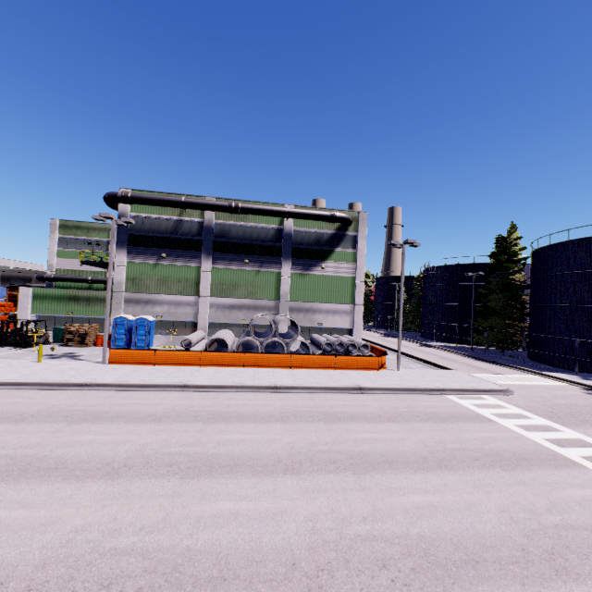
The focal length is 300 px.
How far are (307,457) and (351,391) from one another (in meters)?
8.00

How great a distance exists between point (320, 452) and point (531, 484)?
6325 mm

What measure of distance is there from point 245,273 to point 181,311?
288 inches

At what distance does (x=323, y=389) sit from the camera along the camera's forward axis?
17219mm

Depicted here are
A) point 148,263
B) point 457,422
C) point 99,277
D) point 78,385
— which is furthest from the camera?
point 99,277

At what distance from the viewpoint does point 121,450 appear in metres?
9.55

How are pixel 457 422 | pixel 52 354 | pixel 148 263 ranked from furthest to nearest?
pixel 148 263 → pixel 52 354 → pixel 457 422

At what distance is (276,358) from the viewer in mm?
21234

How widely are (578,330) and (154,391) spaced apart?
35.1m

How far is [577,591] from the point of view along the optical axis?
545 centimetres

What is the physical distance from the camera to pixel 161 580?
17.2ft

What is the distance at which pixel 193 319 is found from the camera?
29469mm

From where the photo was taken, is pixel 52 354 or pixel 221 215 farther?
pixel 221 215

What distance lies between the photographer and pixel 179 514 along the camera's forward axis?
6.85 metres

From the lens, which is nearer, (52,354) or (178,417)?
(178,417)

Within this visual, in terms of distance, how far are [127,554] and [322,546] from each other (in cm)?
385

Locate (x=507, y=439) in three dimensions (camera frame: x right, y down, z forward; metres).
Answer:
(8.49, 5.78, 11.89)

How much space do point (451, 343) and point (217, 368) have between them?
126 feet

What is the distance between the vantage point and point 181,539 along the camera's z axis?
615 cm

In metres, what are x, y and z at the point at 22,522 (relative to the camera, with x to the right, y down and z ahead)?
(-5.90, 4.88, 6.39)

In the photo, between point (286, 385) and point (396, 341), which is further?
point (396, 341)

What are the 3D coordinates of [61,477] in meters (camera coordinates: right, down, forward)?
(-6.32, 4.90, 7.98)

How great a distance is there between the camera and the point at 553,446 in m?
11.5
